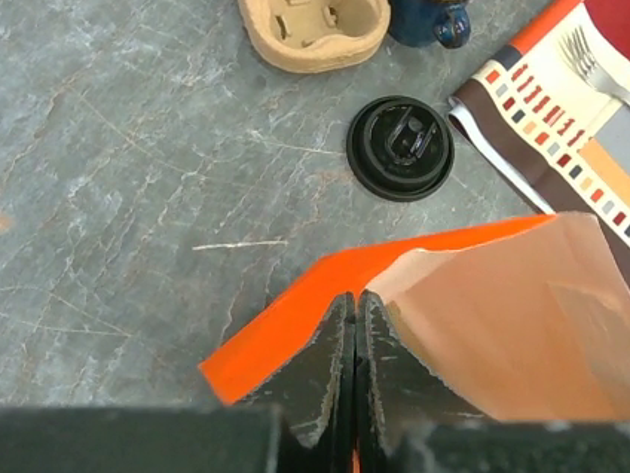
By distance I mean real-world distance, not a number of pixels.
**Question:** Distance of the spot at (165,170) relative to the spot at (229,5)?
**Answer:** Approximately 15.1 cm.

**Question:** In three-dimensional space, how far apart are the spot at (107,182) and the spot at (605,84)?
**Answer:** Somewhere around 43.7 cm.

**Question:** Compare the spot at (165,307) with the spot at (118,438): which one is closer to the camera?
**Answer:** Closer: the spot at (118,438)

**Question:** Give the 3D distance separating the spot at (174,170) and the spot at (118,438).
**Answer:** I'd say 43.0 cm.

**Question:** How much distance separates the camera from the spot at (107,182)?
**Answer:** Roughly 44.0 cm from the viewpoint.

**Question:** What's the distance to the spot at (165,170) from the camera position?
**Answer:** Approximately 44.8 cm.

